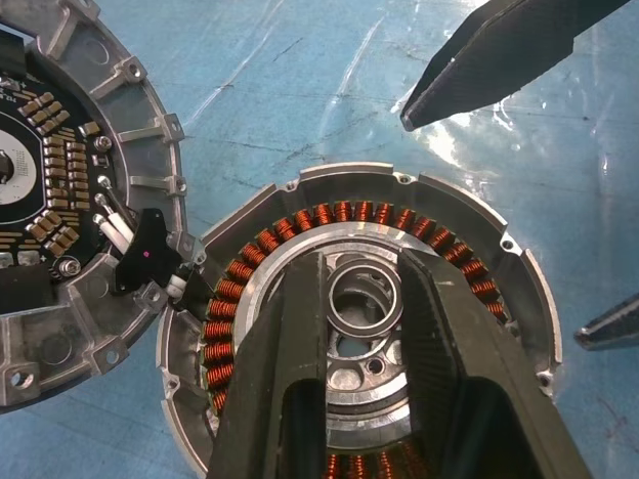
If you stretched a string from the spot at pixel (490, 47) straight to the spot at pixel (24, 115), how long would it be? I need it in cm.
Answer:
About 11 centimeters.
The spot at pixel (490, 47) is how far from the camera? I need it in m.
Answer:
About 0.10 meters from the camera.
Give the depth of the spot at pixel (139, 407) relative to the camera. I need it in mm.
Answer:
I'd say 124 millimeters.
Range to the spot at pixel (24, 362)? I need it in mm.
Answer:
The camera is 74 millimeters from the spot at pixel (24, 362).
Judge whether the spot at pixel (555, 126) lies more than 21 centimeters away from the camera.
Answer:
No.
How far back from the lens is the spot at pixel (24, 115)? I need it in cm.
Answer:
About 9 centimeters from the camera.
